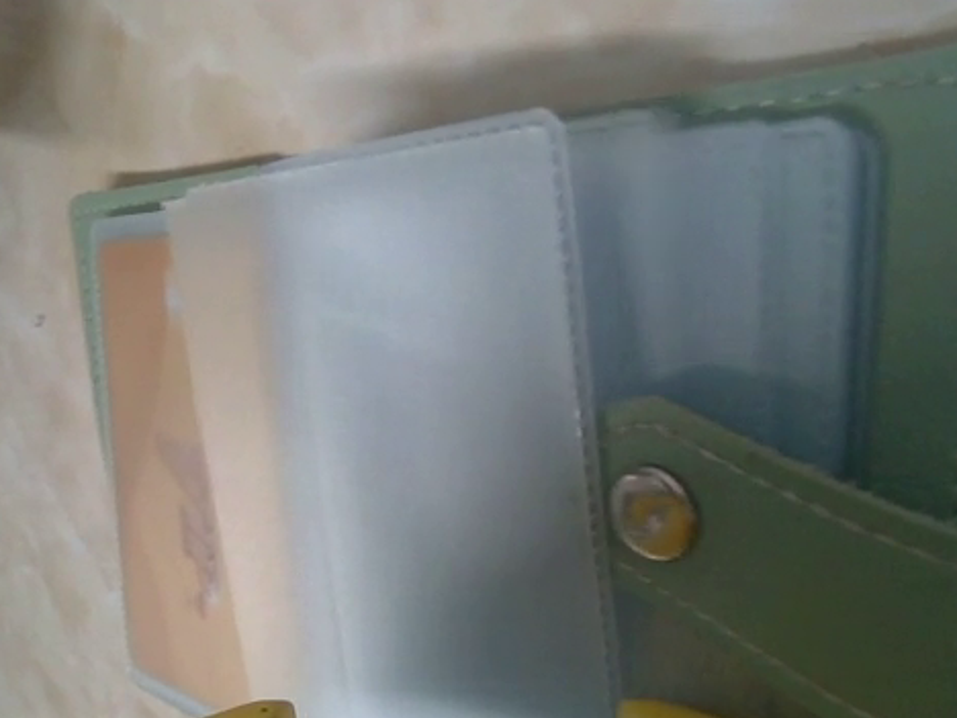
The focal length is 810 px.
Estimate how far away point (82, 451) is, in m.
0.193
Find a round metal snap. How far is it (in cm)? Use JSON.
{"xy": [653, 514], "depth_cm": 8.4}
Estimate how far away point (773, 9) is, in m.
0.078
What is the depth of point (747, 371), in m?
0.083
